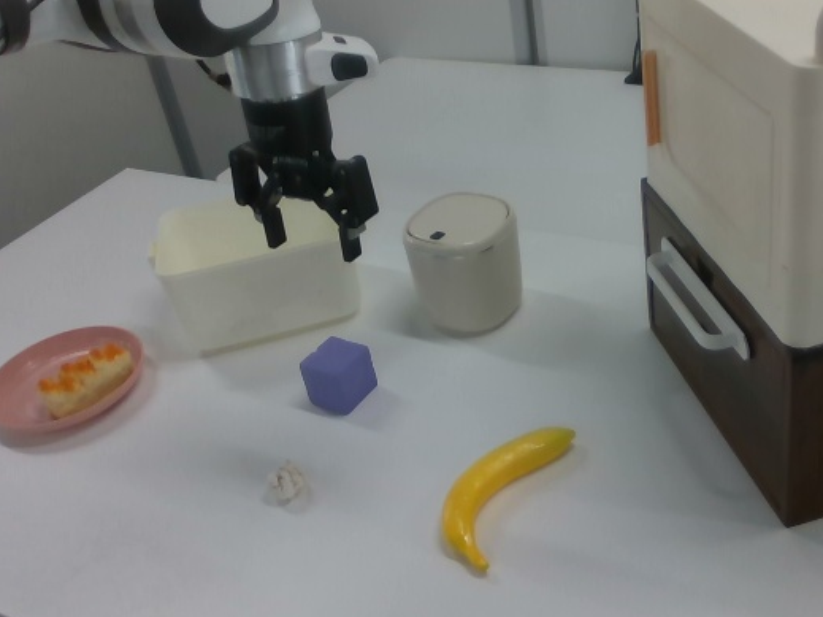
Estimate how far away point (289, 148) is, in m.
0.858
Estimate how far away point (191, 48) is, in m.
0.733
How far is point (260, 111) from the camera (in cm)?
84.4
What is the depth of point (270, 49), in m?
0.809
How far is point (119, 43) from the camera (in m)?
0.761
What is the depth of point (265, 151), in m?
0.863
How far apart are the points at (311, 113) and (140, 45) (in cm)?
15.9
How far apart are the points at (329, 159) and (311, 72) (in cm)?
9.0
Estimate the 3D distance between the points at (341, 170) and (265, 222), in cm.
12.7
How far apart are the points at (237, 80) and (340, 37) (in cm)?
10.3
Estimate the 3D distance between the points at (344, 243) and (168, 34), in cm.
26.2
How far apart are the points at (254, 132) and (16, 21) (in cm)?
20.9
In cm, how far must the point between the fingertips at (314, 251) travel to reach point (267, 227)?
5.2
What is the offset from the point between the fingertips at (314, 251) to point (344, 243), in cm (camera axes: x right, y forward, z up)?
3.6, -3.9, 0.6
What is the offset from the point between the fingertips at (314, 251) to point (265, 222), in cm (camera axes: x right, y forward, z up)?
-4.8, -0.3, 2.8
